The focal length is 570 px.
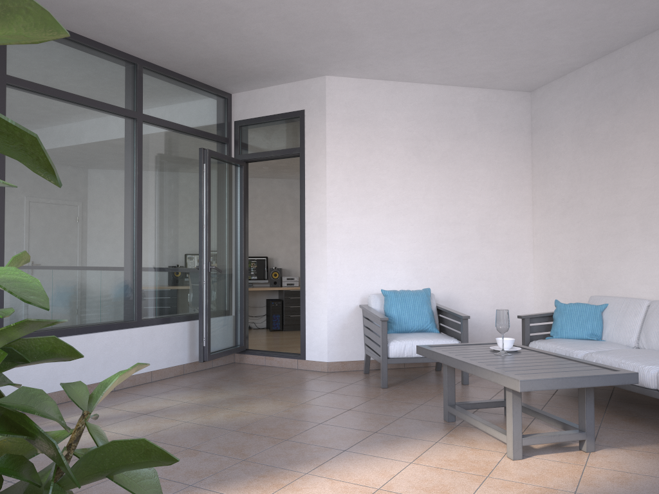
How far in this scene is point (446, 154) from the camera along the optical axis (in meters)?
5.91

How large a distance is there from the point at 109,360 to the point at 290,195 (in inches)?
240

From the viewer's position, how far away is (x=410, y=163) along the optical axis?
19.0ft

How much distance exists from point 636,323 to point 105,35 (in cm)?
477

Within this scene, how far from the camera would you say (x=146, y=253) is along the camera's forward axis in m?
5.16

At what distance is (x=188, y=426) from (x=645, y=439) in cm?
281

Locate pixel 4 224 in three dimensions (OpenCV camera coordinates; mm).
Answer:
(-2293, -161, 4023)

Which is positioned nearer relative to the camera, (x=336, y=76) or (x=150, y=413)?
(x=150, y=413)

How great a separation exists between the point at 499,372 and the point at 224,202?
3.55 metres

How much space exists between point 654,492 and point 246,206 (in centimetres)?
462

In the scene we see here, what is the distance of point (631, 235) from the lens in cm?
481

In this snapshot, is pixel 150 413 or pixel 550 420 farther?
pixel 150 413

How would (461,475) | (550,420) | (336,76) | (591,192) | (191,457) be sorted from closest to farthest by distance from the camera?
(461,475), (191,457), (550,420), (591,192), (336,76)

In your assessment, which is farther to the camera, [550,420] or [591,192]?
[591,192]

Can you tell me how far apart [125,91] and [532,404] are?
4.22 m

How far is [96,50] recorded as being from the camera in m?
4.75

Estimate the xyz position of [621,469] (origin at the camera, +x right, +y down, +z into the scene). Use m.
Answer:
(1.49, 1.13, 2.90)

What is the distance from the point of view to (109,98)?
4849 millimetres

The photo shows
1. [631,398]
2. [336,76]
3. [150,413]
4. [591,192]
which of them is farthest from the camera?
[336,76]

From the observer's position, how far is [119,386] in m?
4.80

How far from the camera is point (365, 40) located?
4.72m

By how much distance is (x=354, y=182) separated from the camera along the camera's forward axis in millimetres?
5647

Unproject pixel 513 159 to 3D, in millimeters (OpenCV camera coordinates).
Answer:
(1975, -941, 6112)
